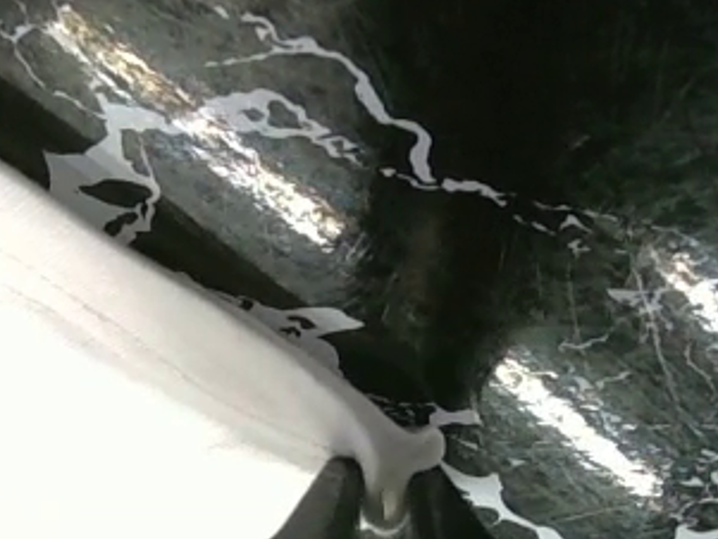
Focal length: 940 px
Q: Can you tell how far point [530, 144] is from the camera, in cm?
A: Approximately 9.8 centimetres
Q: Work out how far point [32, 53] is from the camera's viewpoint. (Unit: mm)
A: Approximately 101 millimetres
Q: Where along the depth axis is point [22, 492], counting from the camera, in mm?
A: Approximately 168 millimetres
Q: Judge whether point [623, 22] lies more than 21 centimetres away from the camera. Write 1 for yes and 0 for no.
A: 0
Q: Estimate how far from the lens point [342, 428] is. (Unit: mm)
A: Approximately 137 millimetres
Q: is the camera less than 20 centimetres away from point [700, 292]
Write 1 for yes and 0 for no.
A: 1
